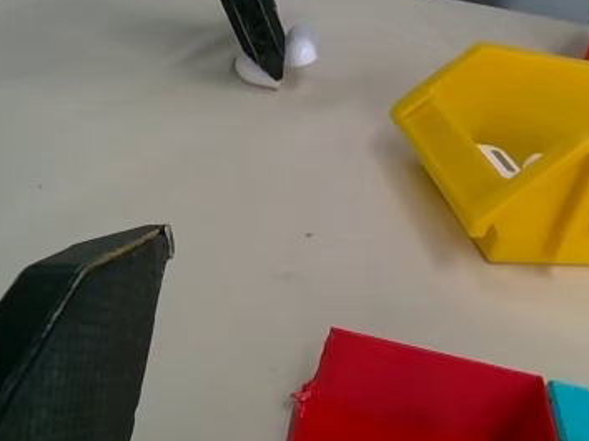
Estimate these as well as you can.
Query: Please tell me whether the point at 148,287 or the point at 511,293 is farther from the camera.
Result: The point at 511,293
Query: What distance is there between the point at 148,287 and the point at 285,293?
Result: 17.9 centimeters
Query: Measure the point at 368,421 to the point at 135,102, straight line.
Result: 23.8 centimeters
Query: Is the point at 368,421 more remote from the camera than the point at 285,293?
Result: No
